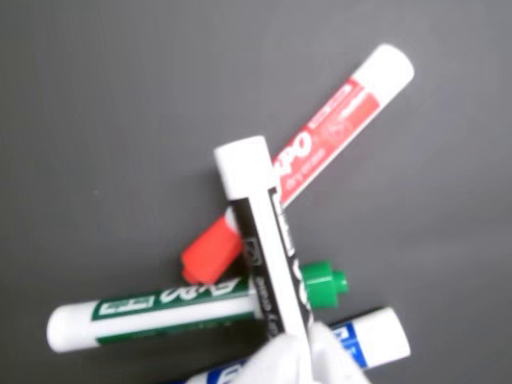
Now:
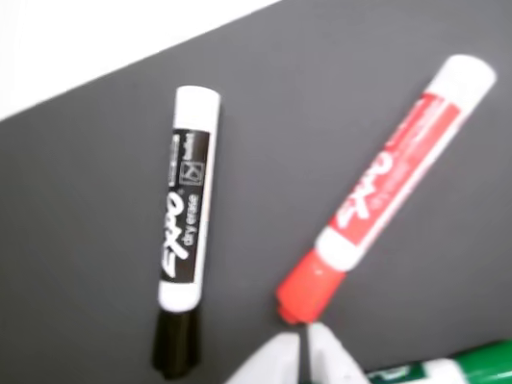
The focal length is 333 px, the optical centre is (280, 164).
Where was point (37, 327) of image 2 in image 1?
out of view
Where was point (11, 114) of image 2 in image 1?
out of view
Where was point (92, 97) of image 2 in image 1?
out of view
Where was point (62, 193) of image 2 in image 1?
out of view
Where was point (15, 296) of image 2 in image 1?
out of view
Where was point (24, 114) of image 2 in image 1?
out of view
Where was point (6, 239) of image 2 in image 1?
out of view
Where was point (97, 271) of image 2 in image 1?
out of view
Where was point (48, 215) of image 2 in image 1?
out of view
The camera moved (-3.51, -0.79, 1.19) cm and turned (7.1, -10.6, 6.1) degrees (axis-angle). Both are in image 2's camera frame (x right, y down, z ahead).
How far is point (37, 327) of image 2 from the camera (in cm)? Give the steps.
Same point in image 1: out of view, so can't triangulate
Depth by eye ≈ 17.3 cm
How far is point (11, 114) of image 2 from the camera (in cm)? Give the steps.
Same point in image 1: out of view, so can't triangulate
Depth by eye ≈ 18.8 cm
